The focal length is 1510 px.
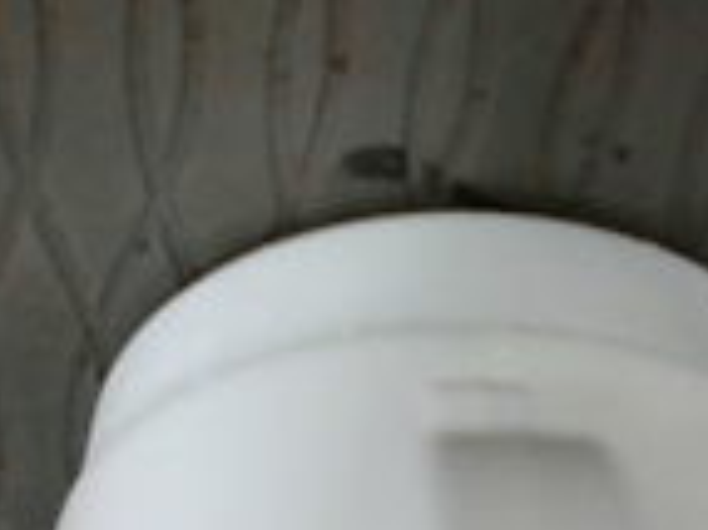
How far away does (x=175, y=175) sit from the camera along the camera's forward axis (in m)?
0.112

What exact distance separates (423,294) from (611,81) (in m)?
0.020

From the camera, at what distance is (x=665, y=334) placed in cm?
10.8

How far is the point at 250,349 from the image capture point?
10.9cm

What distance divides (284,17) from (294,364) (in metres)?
0.024

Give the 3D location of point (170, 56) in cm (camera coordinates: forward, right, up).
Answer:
(10.4, -1.3, 1.4)

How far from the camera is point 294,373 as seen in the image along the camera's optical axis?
0.347ft

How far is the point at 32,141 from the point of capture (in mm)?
110

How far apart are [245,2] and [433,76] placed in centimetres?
1.4

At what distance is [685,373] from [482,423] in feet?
0.053

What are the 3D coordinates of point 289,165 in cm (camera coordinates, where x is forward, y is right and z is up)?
(11.1, -0.5, 0.7)

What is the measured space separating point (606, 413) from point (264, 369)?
0.079 feet

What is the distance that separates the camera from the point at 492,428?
0.329ft

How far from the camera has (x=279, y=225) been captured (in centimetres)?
11.5

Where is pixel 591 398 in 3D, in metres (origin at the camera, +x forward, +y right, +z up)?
(0.103, 0.016, -0.009)

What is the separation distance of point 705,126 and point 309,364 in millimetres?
32

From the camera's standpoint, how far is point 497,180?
0.110 metres

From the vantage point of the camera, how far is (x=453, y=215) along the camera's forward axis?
0.112 metres
